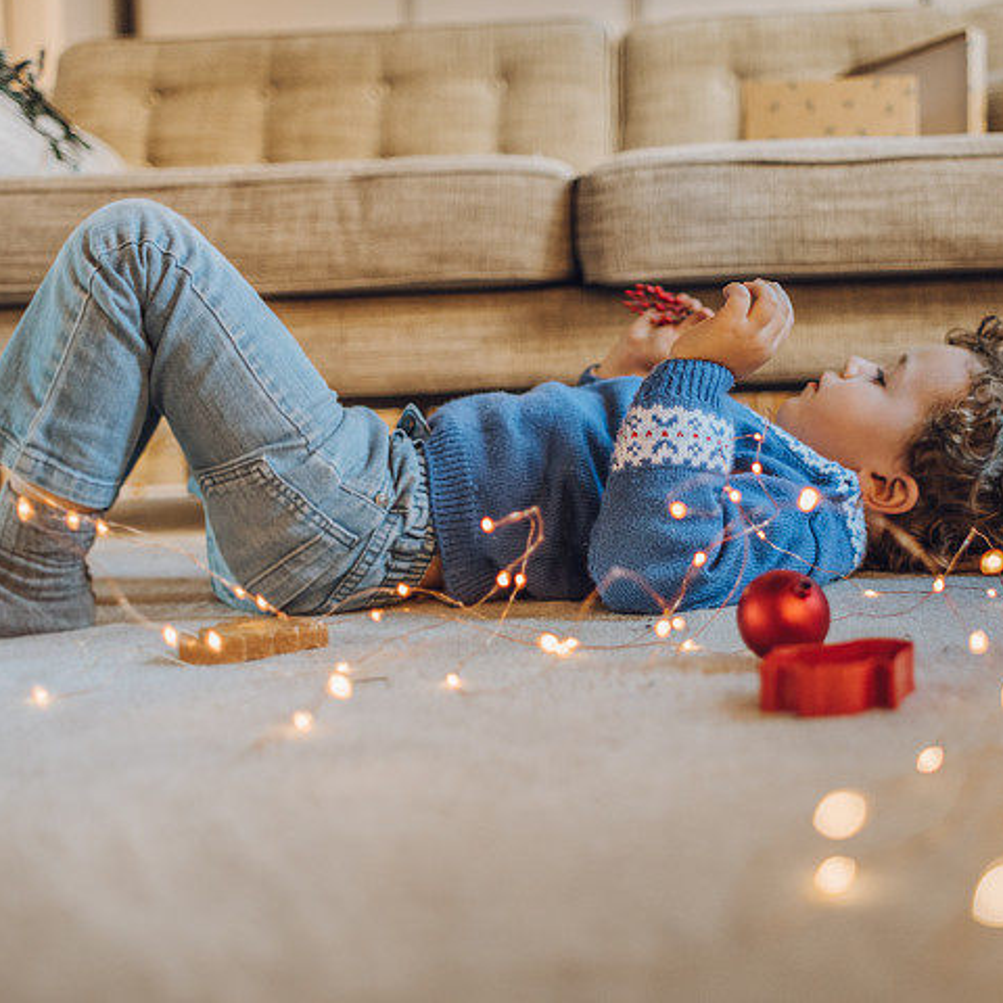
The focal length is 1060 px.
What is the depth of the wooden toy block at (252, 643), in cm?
76.4
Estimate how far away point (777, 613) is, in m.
0.679
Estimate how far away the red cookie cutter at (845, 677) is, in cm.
60.3
